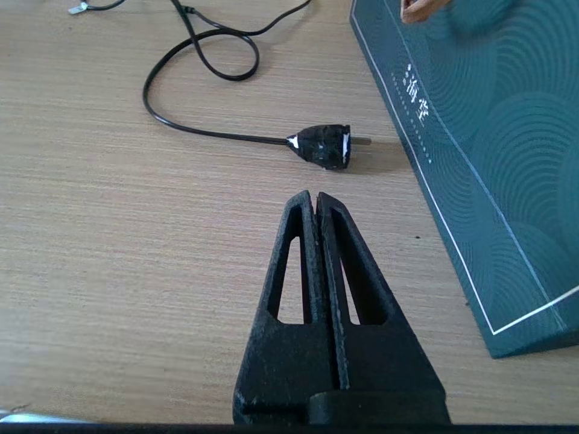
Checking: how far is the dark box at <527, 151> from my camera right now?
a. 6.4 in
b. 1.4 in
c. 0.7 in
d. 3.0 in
a.
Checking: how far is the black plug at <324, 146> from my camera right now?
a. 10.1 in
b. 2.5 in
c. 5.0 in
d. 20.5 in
a.
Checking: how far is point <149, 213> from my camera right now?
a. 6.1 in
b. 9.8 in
b.
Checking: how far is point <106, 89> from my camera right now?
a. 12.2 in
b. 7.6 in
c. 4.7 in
a.
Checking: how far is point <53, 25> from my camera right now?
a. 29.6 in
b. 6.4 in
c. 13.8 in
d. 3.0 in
c.
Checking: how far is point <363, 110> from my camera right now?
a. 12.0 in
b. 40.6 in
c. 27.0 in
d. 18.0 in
a.
